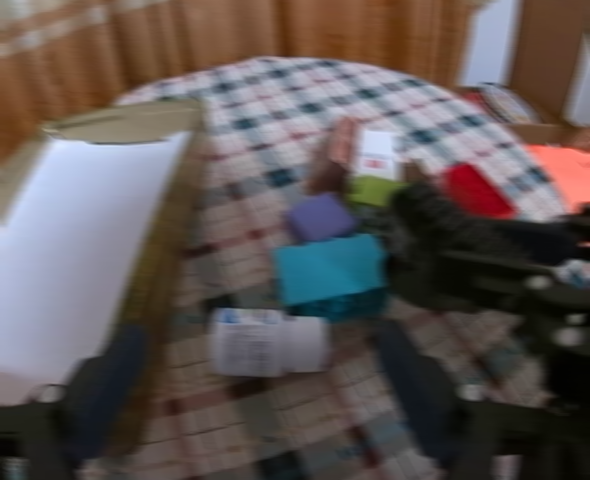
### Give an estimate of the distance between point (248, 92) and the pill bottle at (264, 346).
approx 35.1cm

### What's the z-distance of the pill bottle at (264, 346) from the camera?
The pill bottle at (264, 346) sits about 15.1cm away.

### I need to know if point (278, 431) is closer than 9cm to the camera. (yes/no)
no

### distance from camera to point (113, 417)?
I'd estimate 7.3cm.

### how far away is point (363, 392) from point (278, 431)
~4.9cm

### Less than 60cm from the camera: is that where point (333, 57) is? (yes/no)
no

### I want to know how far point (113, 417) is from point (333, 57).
It comes to 85.9cm.

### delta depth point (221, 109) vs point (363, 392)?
It's 21.6cm deeper.

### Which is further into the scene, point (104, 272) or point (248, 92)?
Point (248, 92), I'd say.

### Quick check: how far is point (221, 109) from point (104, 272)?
The distance is about 25.5cm.

